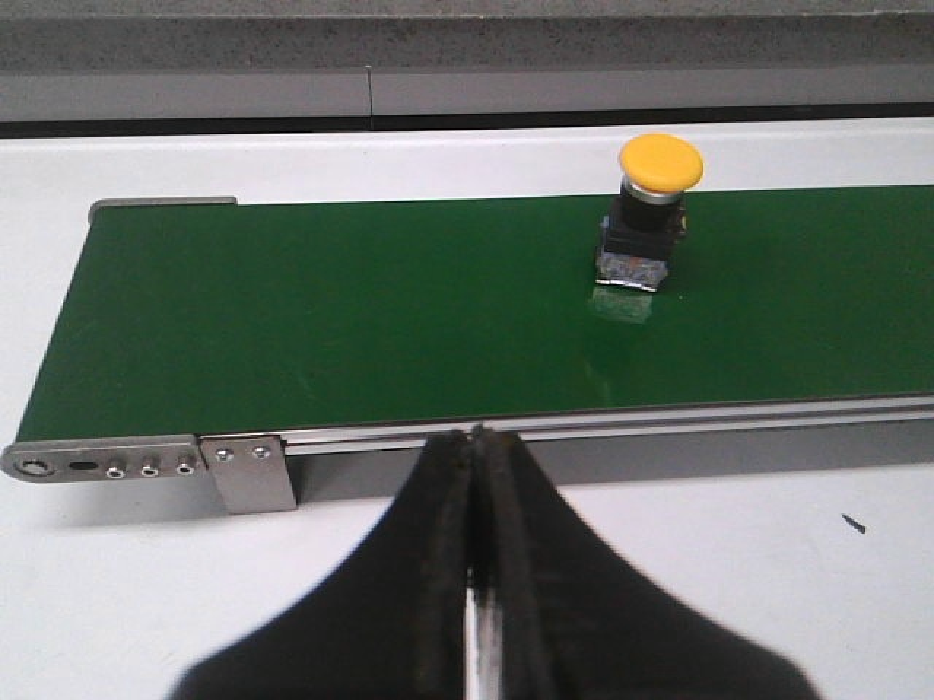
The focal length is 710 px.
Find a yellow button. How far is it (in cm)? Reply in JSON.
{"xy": [660, 161], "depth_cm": 34.3}
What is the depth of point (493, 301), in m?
0.374
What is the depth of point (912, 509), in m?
0.386
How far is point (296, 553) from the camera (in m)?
0.354
